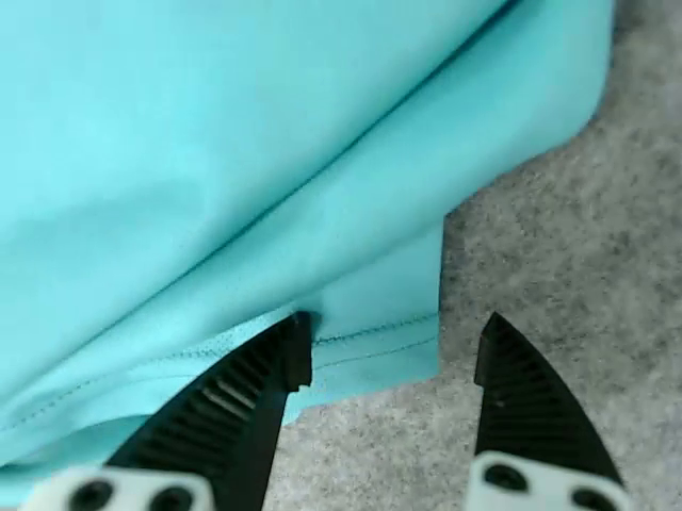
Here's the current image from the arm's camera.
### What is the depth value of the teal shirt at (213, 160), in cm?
I'd say 11.3 cm.

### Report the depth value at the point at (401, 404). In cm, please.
15.5 cm from the camera.

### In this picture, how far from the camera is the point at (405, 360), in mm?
About 147 mm.

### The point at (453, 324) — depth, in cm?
14.2 cm or so.

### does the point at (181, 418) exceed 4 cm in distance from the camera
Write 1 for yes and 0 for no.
1

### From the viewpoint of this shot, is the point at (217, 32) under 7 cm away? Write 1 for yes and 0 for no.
0

